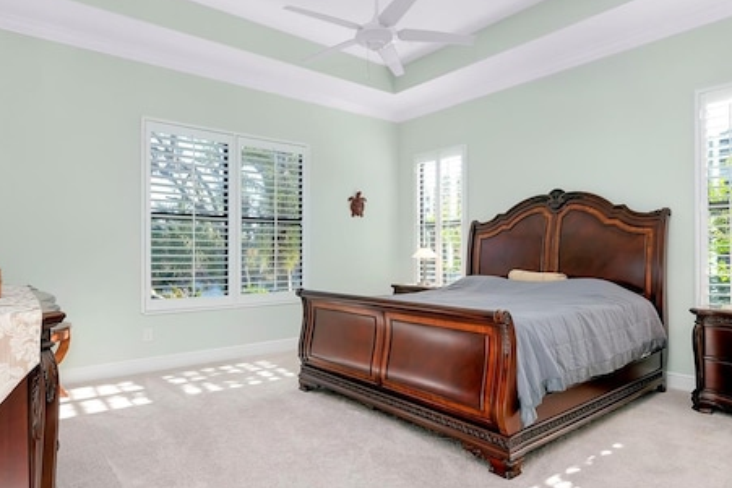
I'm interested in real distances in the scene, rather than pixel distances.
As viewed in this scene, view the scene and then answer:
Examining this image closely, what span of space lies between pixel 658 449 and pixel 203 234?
4.19 meters

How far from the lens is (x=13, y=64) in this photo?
418 cm

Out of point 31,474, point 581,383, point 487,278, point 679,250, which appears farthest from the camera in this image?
point 487,278

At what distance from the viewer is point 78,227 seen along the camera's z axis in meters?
4.43

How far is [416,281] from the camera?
637cm

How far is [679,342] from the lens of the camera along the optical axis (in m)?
3.92

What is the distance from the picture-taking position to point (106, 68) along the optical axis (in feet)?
15.1

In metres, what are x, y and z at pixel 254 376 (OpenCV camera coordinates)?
(-0.99, 1.18, 4.45)

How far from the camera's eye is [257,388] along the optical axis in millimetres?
4092

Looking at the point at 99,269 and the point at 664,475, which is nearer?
the point at 664,475

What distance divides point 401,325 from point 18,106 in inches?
141

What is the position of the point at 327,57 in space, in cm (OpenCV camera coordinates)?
(-40, -195, 534)

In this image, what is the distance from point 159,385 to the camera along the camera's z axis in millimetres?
4199

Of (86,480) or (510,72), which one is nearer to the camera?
(86,480)

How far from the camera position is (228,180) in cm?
524

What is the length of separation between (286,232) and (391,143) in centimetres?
201

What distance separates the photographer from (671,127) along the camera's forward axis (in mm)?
4049

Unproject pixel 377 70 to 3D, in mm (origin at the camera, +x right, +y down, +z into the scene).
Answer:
(139, -1982, 5807)

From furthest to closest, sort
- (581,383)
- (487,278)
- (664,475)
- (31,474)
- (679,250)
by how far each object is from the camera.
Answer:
(487,278) > (679,250) > (581,383) > (664,475) > (31,474)

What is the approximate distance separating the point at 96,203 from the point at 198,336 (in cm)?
155

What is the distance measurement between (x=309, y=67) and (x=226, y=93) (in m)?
0.90

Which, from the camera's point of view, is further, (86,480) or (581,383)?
(581,383)

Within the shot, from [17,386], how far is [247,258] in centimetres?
396
